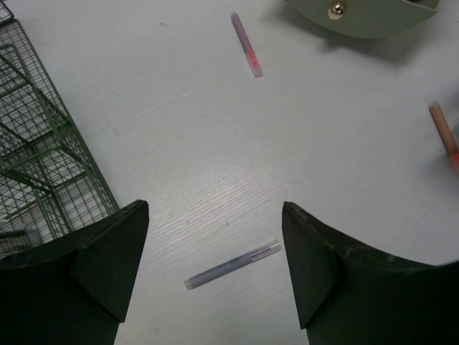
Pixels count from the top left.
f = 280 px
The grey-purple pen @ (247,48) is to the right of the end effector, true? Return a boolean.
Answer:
true
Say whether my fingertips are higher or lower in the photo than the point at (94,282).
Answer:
Higher.
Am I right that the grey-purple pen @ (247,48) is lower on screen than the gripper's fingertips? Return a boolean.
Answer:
False.
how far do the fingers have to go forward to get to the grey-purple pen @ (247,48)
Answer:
Roughly 336 mm.
